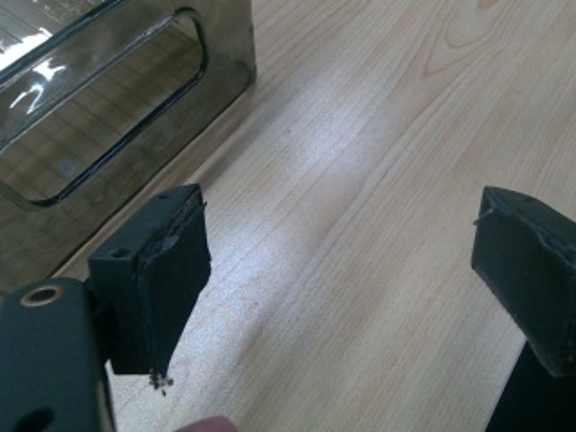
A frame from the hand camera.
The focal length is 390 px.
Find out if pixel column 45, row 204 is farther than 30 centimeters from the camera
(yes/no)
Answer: No.
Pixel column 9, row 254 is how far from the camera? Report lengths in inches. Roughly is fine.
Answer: Maybe 5 inches.
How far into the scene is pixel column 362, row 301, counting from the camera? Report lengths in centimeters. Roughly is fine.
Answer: Approximately 15 centimeters.
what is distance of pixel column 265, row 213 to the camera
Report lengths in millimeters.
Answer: 172 millimeters, roughly.
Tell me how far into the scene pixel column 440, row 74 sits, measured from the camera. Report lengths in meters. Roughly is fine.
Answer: That's 0.21 meters.
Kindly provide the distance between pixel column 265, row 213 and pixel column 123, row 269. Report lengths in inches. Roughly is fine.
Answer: 4 inches or so.
